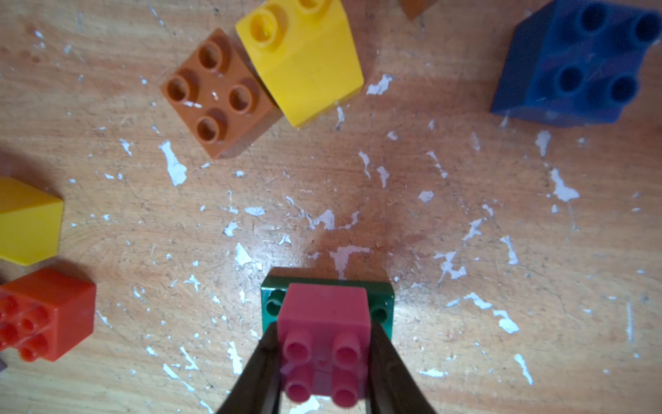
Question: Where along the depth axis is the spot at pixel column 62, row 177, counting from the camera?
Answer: 12.0 centimetres.

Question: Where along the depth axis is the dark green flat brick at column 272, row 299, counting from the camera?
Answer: 10.8 centimetres.

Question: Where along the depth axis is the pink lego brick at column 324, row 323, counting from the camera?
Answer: 7.1 centimetres.

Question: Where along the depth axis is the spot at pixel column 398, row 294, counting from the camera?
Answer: 11.7 centimetres.

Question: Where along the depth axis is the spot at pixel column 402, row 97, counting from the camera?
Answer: 9.9 centimetres.

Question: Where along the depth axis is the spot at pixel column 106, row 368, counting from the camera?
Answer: 14.3 centimetres.

